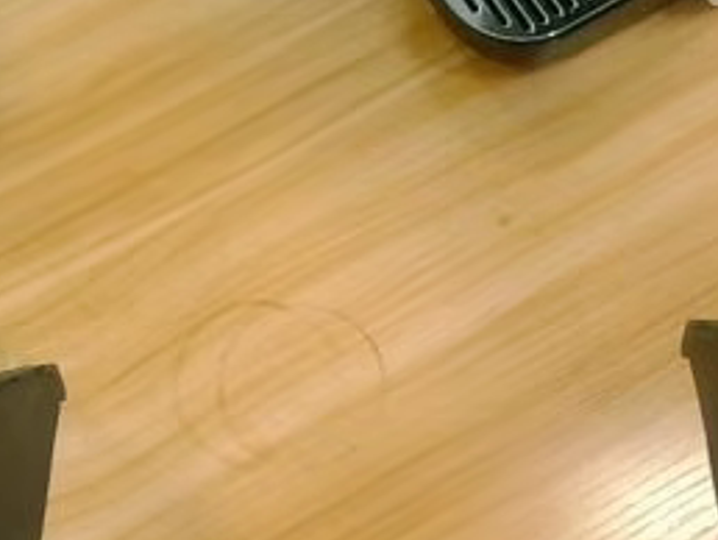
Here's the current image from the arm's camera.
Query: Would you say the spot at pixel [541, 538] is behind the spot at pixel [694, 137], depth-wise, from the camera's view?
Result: no
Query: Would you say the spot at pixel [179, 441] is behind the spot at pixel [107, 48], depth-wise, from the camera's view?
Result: no
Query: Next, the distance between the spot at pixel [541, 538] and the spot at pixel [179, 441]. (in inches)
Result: That's roughly 5.1 inches.
